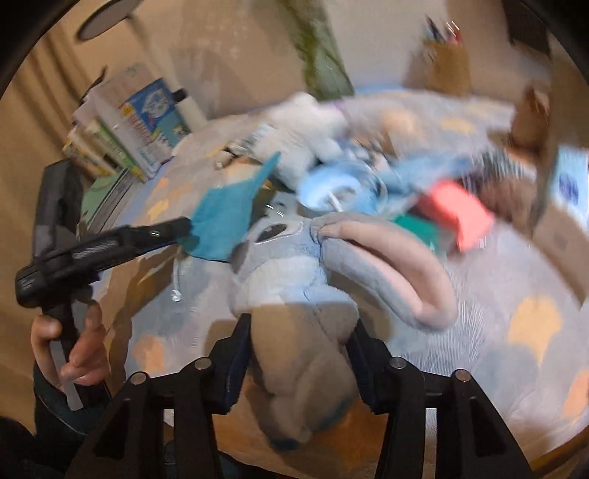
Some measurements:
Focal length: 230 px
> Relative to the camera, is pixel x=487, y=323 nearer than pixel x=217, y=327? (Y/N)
Y
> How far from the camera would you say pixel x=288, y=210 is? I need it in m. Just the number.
0.212
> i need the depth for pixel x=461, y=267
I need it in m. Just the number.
0.130
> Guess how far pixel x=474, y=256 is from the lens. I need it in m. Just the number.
0.130
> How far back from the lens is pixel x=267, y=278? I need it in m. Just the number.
0.113
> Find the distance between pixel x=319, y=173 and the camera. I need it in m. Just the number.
0.202
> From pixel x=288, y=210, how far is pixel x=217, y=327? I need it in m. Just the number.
0.123
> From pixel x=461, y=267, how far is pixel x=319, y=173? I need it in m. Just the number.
0.147
